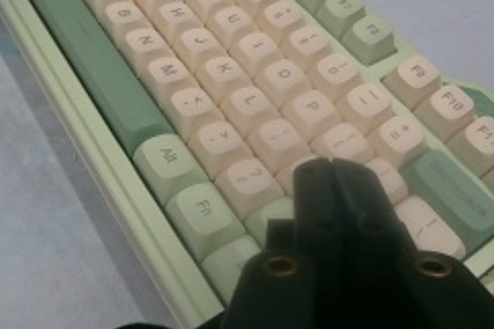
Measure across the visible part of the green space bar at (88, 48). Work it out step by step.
True size ≈ 1.6 cm
Opposite edges: (70, 61), (106, 37)
Size in pixels = √((106 - 70)² + (61 - 37)²) = 43 px
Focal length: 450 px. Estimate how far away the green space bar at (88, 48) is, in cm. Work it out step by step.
Distance from the camera = focal length × true size / size in pixels = 450 × 1.6 / 43 = 16.7 cm
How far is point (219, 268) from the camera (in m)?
0.130
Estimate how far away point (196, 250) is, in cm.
13.7
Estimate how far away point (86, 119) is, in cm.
16.1
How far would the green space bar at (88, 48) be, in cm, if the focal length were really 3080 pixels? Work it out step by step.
Distance from the camera = focal length × true size / size in pixels = 3080 × 1.6 / 43 = 114.6 cm
